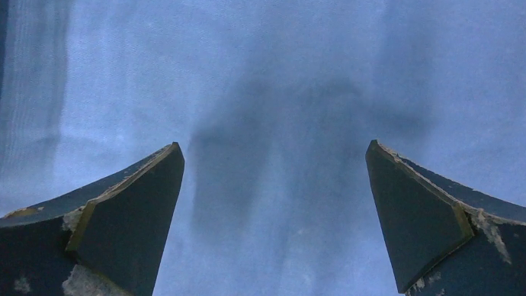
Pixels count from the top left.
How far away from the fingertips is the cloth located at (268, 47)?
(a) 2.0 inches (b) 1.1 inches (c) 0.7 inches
(a)
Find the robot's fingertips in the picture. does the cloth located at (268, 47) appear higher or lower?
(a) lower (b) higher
(b)
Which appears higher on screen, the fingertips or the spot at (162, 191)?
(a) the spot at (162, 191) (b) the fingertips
(b)
